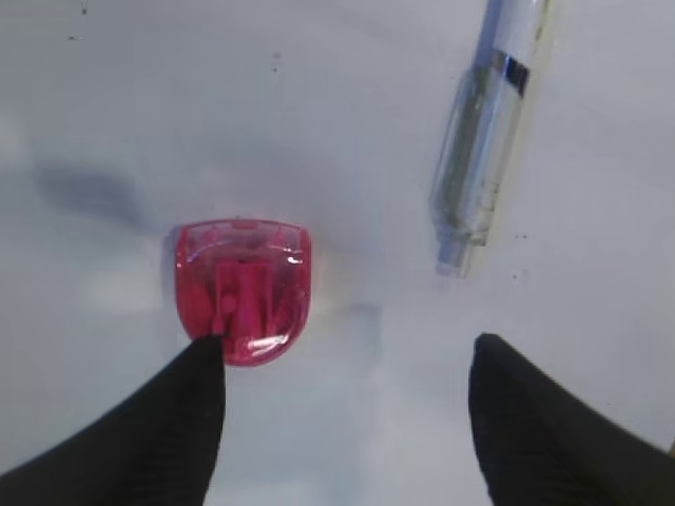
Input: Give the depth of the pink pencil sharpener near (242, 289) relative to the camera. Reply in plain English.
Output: That's 14.1 cm.
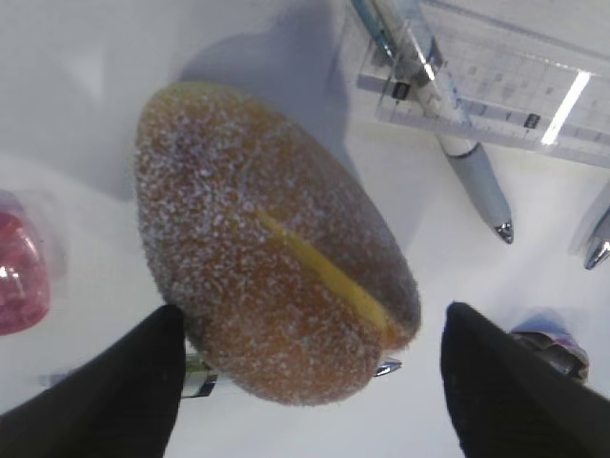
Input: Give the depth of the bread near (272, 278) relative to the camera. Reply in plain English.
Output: That's 10.3 cm.
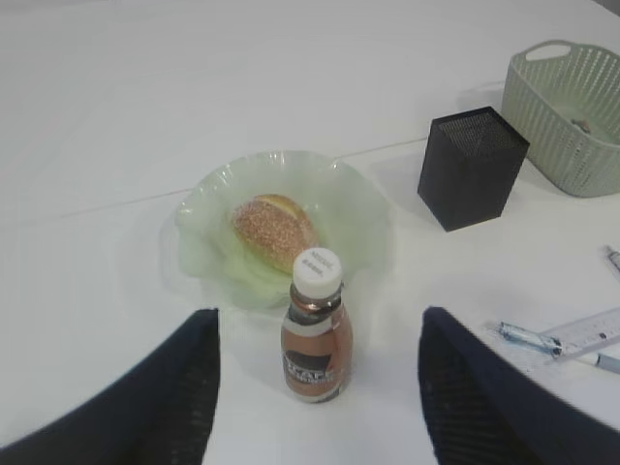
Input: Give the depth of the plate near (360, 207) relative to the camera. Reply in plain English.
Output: That's 51.6 cm.
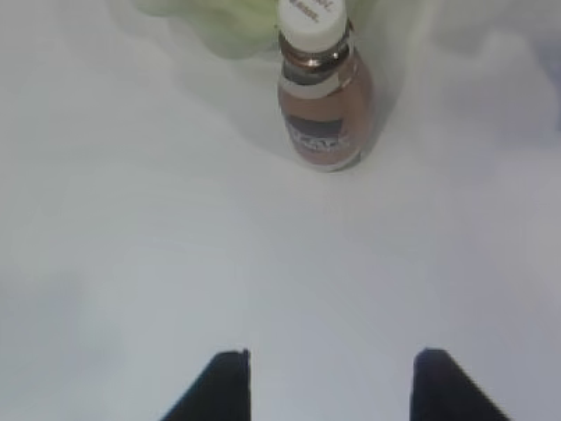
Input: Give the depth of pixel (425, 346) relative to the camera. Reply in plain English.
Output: That's 42.5 cm.
